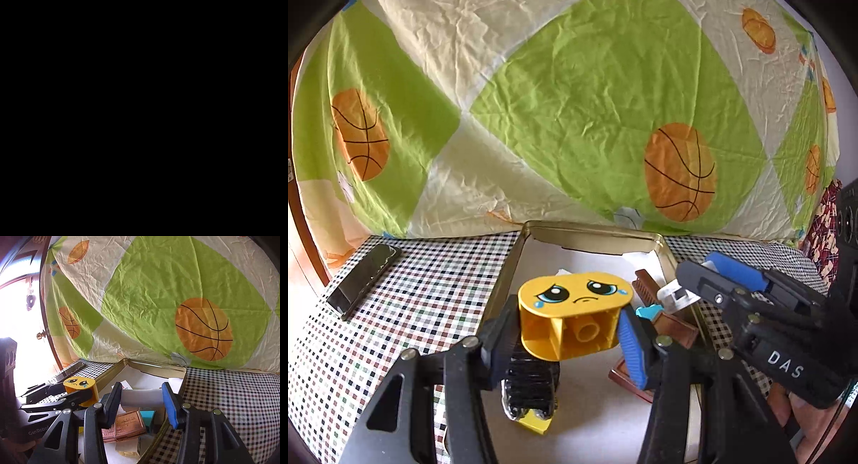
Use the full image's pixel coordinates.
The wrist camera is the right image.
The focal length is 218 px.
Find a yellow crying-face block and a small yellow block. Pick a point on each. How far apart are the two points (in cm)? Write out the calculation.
Yellow crying-face block: at (574, 314), depth ≈ 9.4 cm
Small yellow block: at (535, 423), depth ≈ 10.6 cm
Gap across the image ≈ 8.9 cm
Depth gap = 10.6 - 9.4 = 1.2 cm
Distance = sqrt(gap across the image^2 + depth gap^2) = sqrt(8.9^2 + 1.2^2) = 9.0 cm
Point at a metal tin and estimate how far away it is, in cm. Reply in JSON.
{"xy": [594, 234], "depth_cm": 30.9}
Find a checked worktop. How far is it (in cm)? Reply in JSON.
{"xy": [423, 285], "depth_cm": 23.8}
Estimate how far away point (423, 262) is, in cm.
27.4
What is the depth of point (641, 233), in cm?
30.2
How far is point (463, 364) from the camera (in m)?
0.061
